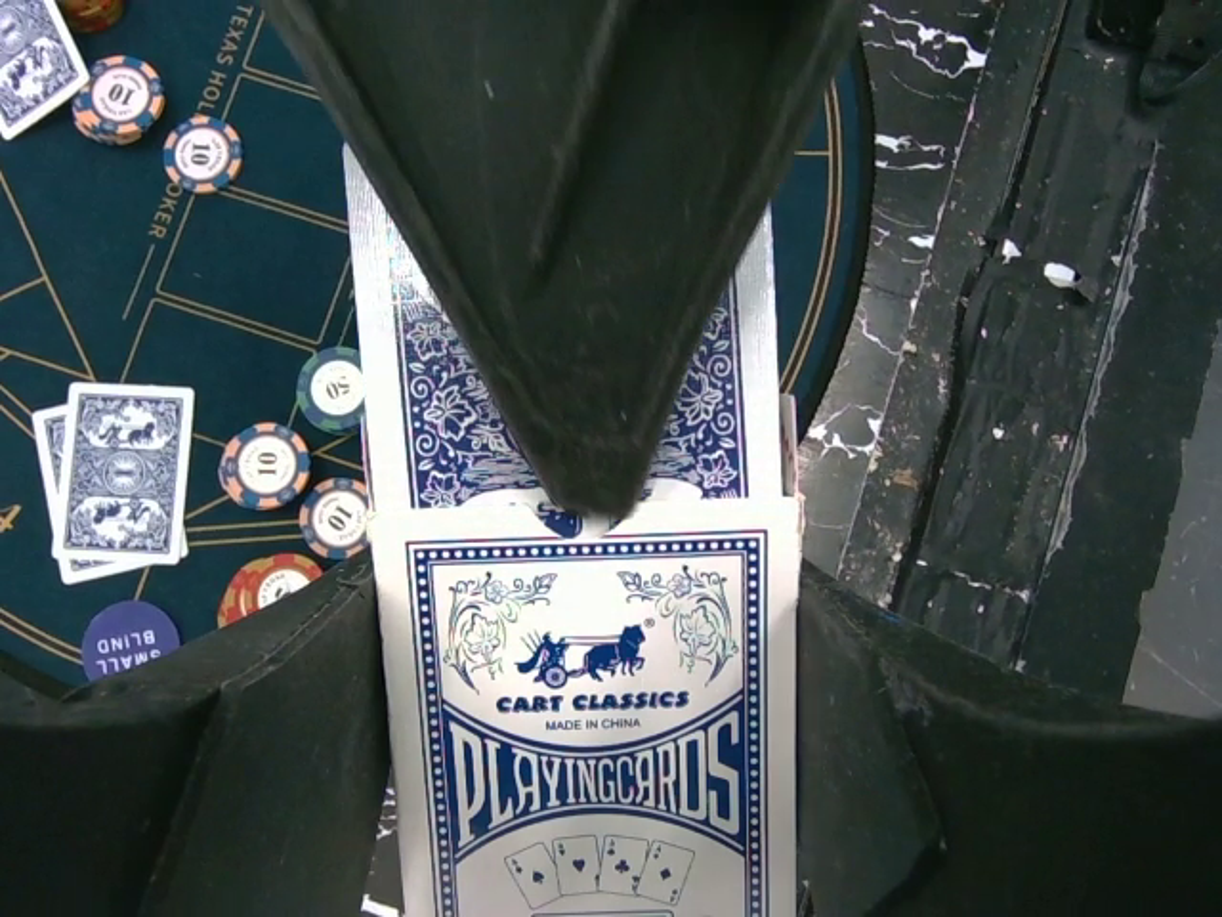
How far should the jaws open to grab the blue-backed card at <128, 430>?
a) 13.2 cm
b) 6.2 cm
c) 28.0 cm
b
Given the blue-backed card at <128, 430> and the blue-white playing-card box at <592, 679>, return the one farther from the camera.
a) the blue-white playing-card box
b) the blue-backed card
b
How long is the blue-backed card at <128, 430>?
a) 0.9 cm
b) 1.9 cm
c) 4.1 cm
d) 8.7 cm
d
